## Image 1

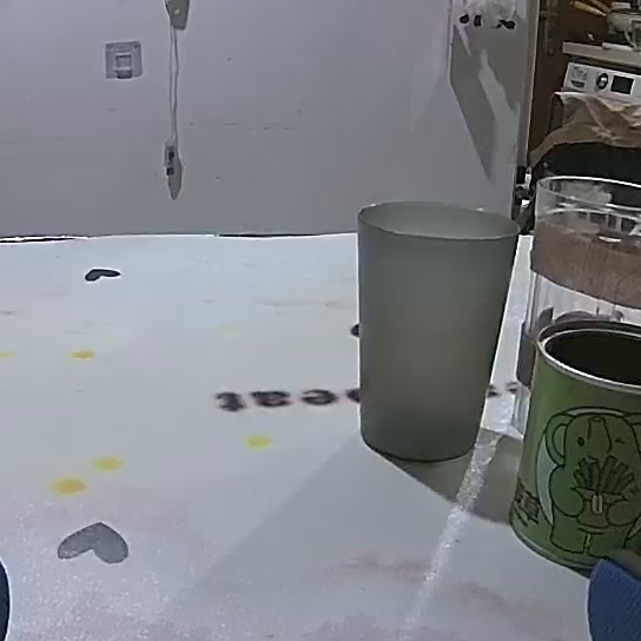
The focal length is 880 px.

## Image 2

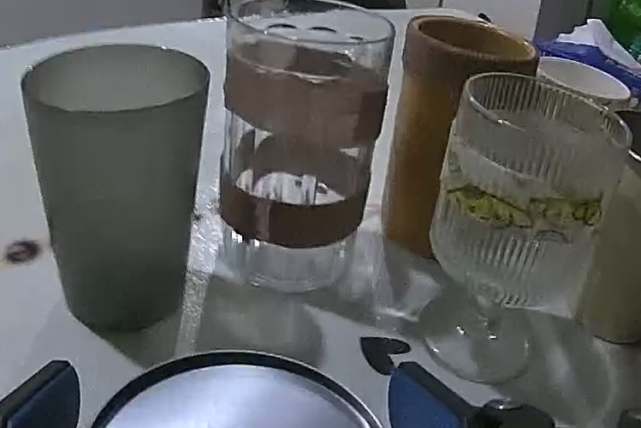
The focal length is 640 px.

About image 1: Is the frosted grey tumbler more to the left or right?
right

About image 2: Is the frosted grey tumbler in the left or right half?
left

